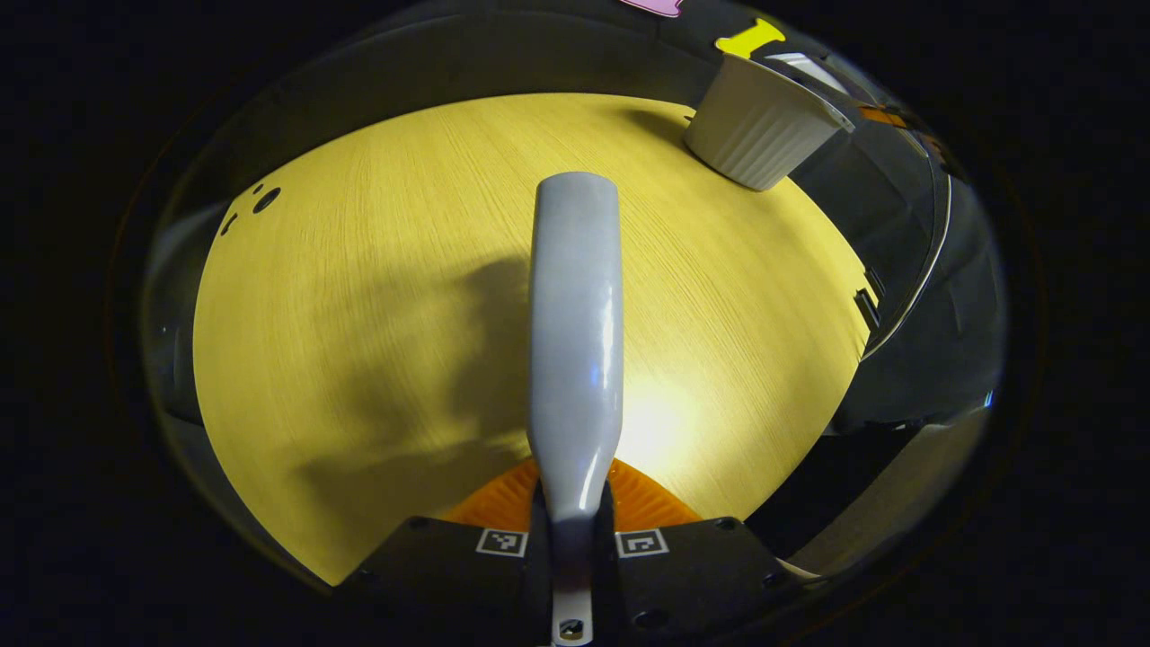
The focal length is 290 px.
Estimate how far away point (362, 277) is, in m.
0.156
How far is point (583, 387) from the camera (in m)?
0.096
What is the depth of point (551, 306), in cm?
10.1
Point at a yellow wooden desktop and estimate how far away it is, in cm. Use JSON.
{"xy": [359, 296], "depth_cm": 15.3}
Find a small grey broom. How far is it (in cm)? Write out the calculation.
Position in the image: (576, 323)
Edge pixels: (529, 407), (622, 409)
Size in the image = sqrt((622 - 529)**2 + (409 - 407)**2) = 93 px
Real size ~ 3.3 cm
Depth = focal length * real size / size in the image = 290 * 3.3 / 93 = 10.3 cm
